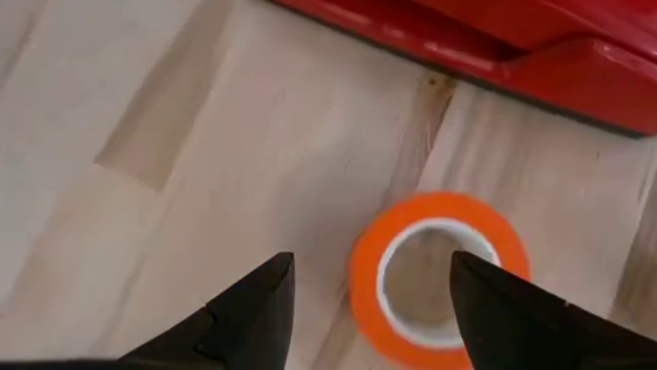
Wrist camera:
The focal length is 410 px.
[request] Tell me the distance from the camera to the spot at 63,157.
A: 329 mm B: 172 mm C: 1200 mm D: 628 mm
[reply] B
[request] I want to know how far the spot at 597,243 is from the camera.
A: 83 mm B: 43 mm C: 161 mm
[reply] C
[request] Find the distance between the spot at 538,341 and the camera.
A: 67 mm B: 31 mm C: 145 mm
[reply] A
